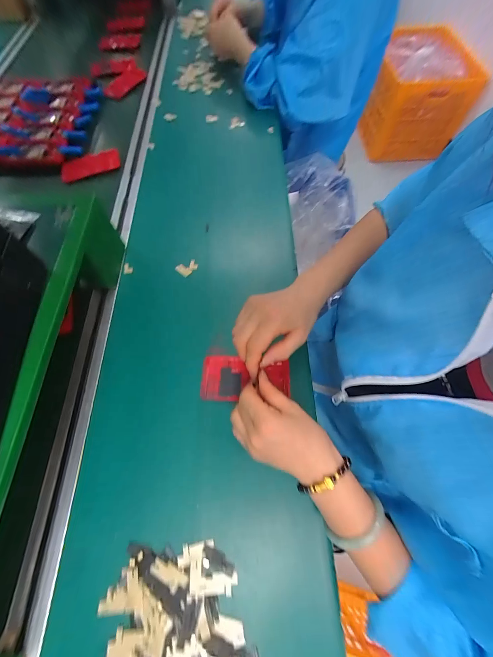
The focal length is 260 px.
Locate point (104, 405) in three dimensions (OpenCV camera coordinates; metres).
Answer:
(-0.390, 0.211, 0.714)

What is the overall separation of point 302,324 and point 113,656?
38.0cm

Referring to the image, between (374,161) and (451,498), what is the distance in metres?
1.92

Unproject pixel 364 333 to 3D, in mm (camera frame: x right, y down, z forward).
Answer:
(125, 6, 277)

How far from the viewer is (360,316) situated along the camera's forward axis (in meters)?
0.29

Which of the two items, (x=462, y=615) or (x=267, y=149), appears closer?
(x=462, y=615)

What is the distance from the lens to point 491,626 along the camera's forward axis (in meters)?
0.17

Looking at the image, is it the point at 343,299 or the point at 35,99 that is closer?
the point at 343,299

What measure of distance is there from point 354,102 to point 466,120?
127.6cm

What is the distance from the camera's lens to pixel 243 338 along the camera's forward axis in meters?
0.29

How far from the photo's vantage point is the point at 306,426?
0.855 ft

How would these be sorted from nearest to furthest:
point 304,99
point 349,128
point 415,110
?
1. point 304,99
2. point 349,128
3. point 415,110

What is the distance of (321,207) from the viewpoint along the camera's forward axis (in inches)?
29.68

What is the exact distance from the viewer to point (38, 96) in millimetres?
638

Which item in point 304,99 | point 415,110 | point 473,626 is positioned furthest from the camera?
point 415,110

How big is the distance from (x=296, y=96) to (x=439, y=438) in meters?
0.73

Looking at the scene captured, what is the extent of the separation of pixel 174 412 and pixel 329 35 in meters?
0.99

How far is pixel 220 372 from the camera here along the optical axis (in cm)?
36.7

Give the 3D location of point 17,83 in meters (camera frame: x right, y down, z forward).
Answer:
(-0.598, -0.639, 0.680)

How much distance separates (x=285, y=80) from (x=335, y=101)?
0.473 feet

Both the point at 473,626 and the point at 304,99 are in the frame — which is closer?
the point at 473,626

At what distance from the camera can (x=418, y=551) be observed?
0.766ft

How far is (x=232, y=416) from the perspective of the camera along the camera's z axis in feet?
0.97
